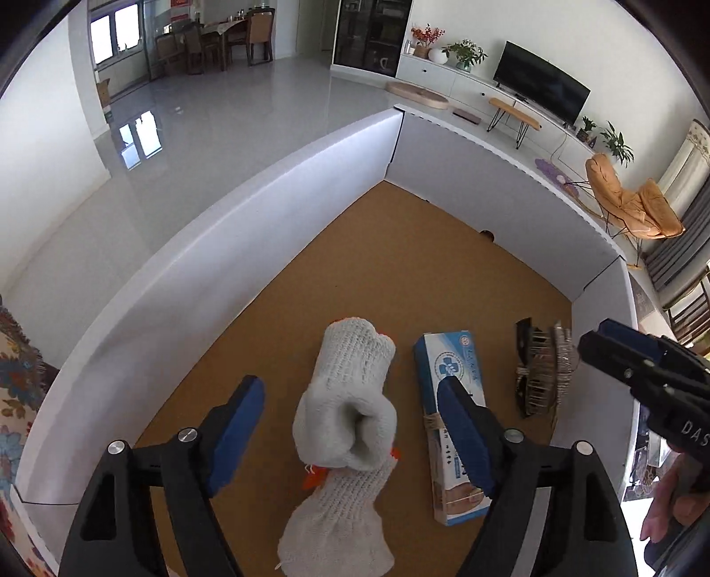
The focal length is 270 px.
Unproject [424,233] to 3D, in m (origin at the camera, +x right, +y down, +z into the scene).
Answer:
(0.080, -0.078, 0.267)

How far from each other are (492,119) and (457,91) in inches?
17.47

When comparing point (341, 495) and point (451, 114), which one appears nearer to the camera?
point (341, 495)

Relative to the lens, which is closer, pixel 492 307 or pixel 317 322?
pixel 317 322

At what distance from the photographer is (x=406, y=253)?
0.821ft

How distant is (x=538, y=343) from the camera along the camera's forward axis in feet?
0.58

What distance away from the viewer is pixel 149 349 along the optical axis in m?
0.13

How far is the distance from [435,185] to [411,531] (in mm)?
339

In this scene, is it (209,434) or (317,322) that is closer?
(209,434)

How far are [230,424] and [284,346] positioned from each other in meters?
0.11

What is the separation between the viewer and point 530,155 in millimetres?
1757

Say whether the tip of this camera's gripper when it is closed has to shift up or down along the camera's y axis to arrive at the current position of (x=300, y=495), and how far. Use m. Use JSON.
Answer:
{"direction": "down", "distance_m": 0.086}

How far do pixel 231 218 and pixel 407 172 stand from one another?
9.26 inches

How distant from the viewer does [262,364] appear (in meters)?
0.18

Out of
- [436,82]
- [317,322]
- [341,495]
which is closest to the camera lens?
[341,495]

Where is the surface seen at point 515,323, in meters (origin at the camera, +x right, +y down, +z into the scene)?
(0.162, 0.014, 0.228)

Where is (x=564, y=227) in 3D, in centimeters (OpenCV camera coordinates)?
(23.7, -8.9, 21.9)

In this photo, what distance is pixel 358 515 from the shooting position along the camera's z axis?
120mm

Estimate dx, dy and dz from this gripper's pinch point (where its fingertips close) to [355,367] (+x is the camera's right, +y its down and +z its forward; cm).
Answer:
(0.4, -0.4, 1.0)

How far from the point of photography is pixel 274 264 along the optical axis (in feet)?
0.70

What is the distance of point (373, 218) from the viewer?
0.27 meters

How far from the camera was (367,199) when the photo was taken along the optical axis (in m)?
0.28

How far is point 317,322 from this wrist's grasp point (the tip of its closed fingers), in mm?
83

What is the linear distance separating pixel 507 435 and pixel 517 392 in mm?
156

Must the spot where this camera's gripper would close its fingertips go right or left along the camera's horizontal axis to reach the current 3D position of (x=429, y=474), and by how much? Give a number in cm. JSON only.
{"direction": "right", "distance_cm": 5.7}

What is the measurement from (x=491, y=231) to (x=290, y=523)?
34.1 cm

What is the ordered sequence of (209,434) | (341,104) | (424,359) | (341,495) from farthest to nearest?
(341,104)
(424,359)
(341,495)
(209,434)
